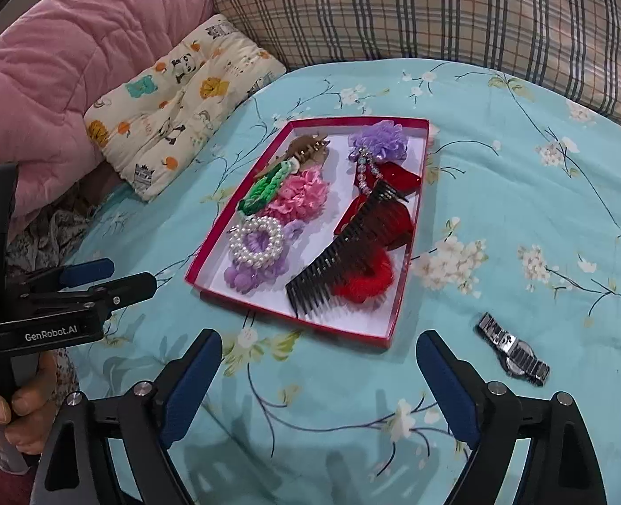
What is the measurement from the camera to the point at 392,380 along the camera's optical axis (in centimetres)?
17.8

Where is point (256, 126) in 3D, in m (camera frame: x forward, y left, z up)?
(0.442, 0.097, 0.223)

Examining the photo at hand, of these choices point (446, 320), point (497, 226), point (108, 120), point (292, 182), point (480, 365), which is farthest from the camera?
point (108, 120)

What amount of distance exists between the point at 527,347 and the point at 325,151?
1.005ft

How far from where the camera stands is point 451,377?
2.87 inches

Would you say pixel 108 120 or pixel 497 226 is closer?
pixel 497 226

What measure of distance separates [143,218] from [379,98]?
1.442ft

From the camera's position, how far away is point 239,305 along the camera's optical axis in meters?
0.254

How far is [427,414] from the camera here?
0.153 metres

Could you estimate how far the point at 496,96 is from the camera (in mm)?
284

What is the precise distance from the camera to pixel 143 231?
38.3 cm

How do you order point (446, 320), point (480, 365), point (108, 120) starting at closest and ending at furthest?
point (480, 365) < point (446, 320) < point (108, 120)

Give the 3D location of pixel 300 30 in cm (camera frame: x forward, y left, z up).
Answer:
(43.5, 2.5, 47.1)

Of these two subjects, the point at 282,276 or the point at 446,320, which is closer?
the point at 446,320

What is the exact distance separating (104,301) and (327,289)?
0.560 feet

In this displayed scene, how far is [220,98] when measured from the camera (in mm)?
491

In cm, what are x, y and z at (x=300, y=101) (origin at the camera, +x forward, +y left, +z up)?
(43.2, 1.9, 27.0)

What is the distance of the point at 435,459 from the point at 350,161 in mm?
309

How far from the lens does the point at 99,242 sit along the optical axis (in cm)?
41.8

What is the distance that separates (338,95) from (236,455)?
19.70 inches

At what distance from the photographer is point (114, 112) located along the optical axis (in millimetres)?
353

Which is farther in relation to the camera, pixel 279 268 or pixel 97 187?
pixel 97 187

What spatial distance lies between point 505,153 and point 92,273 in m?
0.473
